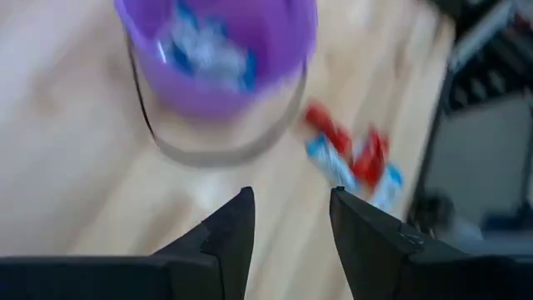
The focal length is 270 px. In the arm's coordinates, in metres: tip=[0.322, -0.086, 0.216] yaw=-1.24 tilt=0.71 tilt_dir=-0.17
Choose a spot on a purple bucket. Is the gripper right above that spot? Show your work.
Purple bucket: pixel (271, 24)
Spot straight below the gripper: (204, 216)
Gap right in the image ≈ 0.051 m
Gap up in the image ≈ 0.216 m
Image right, in the arm's axes = (cos(yaw), sin(yaw)) = (cos(-1.24), sin(-1.24)) = (0.325, -0.946)
Image up, in the arm's axes = (-sin(yaw), cos(yaw)) = (0.946, 0.325)
Move = gap right * image right + gap up * image up = 0.051 * (0.325, -0.946) + 0.216 * (0.946, 0.325) = (0.221, 0.022) m
New position = tip + move = (0.322, -0.086) + (0.221, 0.022) = (0.543, -0.064) m
Length of the move = sqrt(0.221^2 + 0.022^2) = 0.222 m
Lined up (within 0.02 m)? 0.222 >= 0.02, so no
